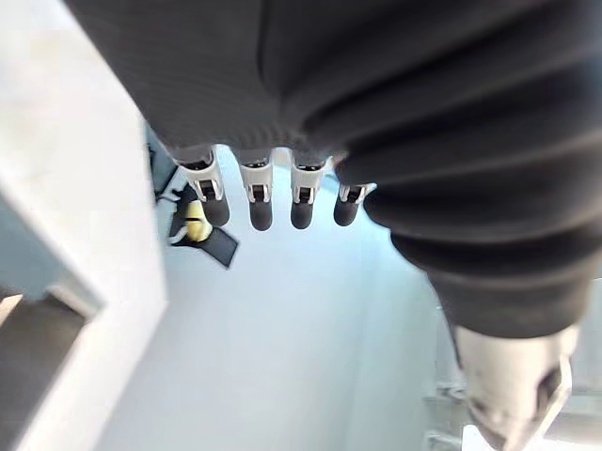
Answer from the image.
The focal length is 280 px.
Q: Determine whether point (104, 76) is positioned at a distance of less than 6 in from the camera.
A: No.
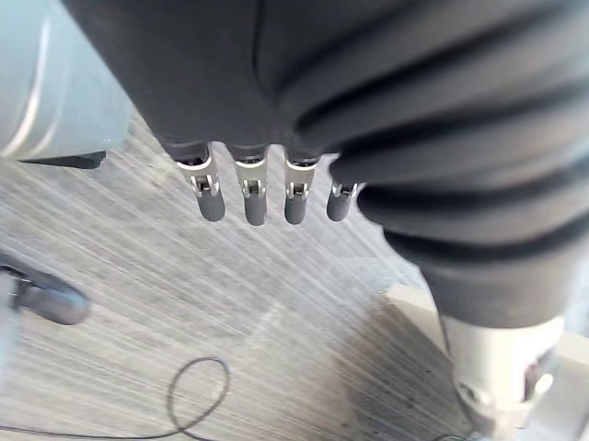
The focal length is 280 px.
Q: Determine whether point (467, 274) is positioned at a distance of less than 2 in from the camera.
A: No.
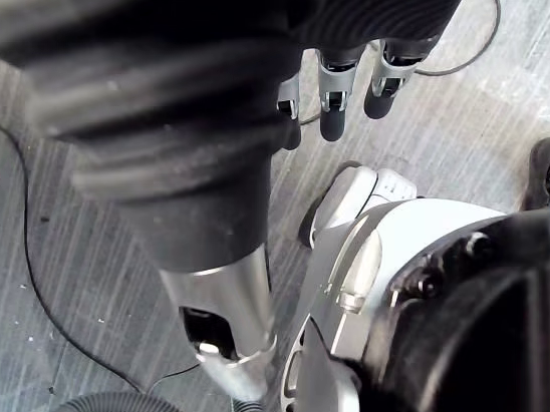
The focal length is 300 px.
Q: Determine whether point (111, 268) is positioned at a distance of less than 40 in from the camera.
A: Yes.
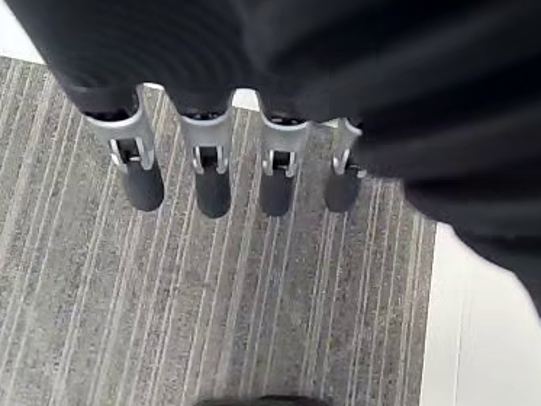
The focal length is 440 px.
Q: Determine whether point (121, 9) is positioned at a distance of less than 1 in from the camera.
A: No.
